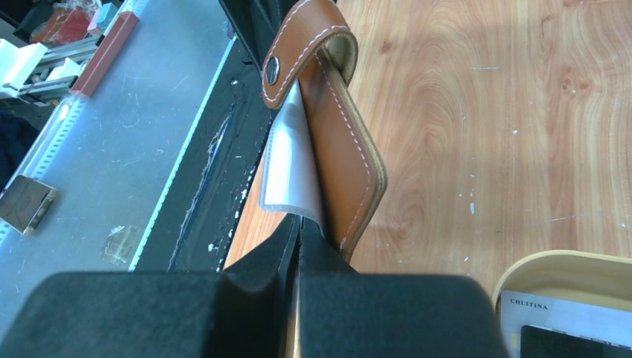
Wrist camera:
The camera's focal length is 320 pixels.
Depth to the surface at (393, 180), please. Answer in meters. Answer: 0.274
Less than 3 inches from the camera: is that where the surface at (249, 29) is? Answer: No
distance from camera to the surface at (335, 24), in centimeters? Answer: 9.0
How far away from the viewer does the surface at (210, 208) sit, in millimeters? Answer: 353
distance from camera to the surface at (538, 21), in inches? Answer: 11.0
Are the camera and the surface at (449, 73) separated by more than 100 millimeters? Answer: Yes
